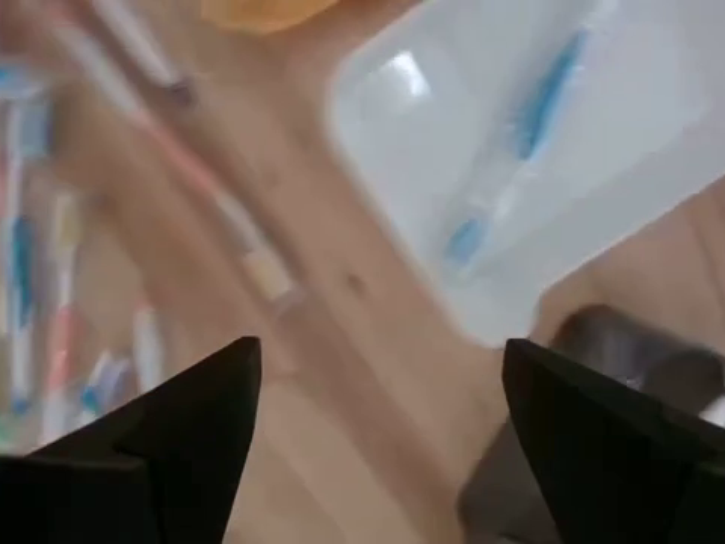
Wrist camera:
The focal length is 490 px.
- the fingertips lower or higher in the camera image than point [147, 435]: Higher
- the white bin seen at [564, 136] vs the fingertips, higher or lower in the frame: Higher
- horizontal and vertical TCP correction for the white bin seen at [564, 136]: Right 0.111 m, up 0.033 m
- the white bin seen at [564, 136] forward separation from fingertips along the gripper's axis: 0.176 m
